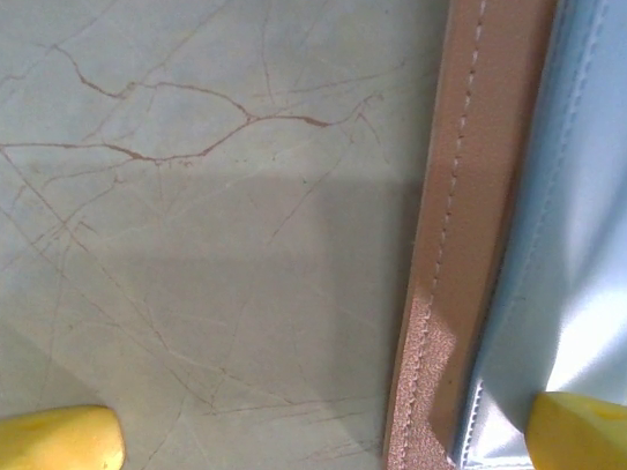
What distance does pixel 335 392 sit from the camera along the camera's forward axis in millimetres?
89

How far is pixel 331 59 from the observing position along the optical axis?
2.57 inches

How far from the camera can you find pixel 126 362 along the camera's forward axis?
0.083 meters

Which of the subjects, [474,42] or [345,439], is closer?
[474,42]

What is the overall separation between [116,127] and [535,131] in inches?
2.49

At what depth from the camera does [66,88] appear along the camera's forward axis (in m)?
0.064

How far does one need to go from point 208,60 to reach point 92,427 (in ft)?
0.230

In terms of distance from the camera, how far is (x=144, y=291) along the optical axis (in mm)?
77

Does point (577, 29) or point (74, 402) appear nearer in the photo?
point (577, 29)

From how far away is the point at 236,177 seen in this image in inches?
2.79

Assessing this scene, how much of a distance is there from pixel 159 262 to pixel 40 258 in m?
0.019

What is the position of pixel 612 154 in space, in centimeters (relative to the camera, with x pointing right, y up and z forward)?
(4.7, 1.3, 7.1)

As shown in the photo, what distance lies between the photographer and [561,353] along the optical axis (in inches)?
3.36

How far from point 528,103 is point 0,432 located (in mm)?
99

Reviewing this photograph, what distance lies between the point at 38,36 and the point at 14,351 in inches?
2.12

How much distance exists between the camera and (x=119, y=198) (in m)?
0.071

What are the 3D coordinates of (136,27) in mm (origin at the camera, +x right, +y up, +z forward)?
(-24, 28, 62)

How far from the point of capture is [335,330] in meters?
0.084

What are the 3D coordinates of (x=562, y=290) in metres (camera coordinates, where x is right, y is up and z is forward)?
(0.044, -0.010, 0.080)

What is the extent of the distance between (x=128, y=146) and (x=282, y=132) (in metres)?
0.023
